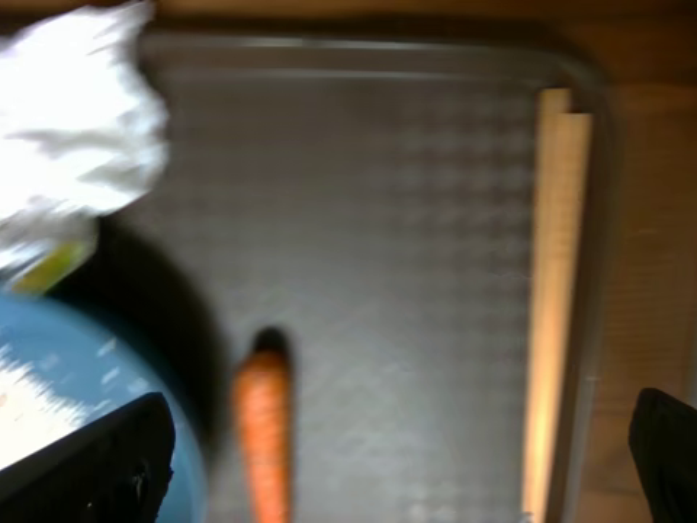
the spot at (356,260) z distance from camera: 10 in
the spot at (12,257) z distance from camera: 8 in
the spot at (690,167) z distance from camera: 9 in
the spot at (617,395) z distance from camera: 10 in
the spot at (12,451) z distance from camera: 11 in
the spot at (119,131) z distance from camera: 9 in
